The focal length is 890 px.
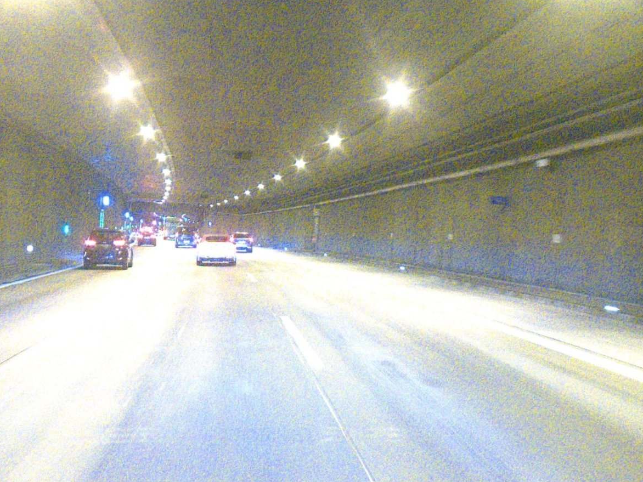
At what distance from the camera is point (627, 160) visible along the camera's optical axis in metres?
19.2

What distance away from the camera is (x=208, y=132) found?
3364 cm

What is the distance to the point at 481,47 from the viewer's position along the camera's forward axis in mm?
16214

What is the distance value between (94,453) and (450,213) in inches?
1104

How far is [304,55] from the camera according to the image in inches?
714

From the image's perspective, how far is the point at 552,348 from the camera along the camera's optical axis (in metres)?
12.1

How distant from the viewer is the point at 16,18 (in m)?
16.3

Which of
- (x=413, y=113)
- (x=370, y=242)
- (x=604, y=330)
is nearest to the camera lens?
(x=604, y=330)

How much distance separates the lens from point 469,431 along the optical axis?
6.97 meters

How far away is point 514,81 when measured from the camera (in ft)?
66.6

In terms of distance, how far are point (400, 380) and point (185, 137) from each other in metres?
28.0

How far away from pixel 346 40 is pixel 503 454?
11772 mm

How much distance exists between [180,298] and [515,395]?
12414 mm

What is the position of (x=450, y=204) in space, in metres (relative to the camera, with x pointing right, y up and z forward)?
(4.83, 1.31, 33.38)

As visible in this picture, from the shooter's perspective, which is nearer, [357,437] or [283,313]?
[357,437]

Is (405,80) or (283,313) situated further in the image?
(405,80)

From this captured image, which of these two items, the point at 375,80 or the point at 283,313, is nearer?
the point at 283,313

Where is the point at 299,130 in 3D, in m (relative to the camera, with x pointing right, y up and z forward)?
(-0.77, 3.77, 31.59)

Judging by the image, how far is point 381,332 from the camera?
1366 cm

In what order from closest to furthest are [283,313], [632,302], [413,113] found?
[283,313] → [632,302] → [413,113]

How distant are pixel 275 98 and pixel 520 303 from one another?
888cm

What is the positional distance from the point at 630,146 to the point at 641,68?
170 cm

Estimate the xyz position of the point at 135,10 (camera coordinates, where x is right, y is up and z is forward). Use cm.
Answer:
(-320, 380, 1512)
